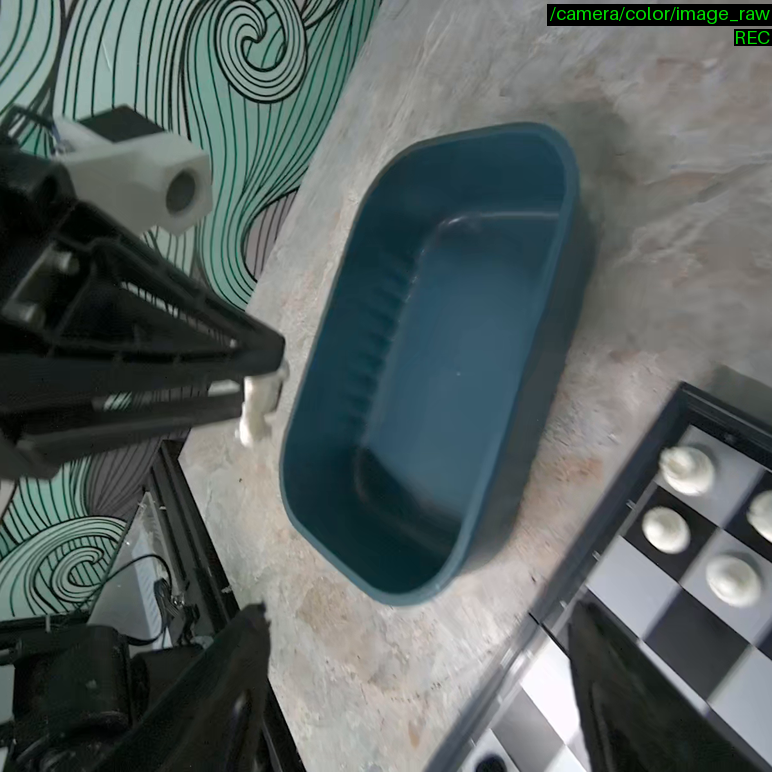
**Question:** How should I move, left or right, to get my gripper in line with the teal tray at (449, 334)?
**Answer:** Right.

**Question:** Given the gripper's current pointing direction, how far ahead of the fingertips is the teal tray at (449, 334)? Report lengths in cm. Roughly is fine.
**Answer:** About 23 cm.

